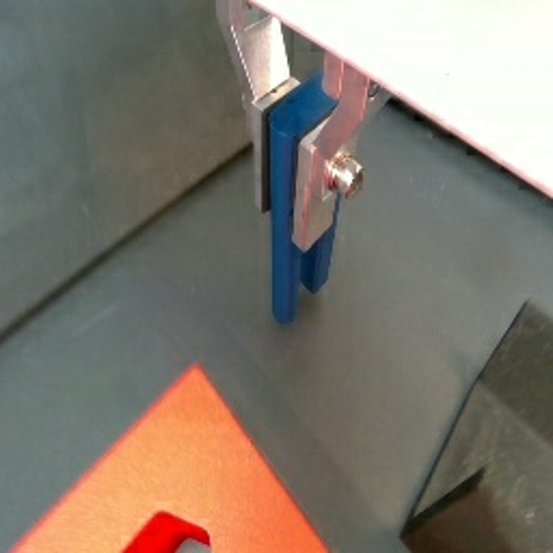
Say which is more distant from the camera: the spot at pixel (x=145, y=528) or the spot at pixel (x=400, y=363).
the spot at pixel (x=400, y=363)
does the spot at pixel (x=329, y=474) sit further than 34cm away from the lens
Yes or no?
no
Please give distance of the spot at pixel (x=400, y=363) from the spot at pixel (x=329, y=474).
6.5cm
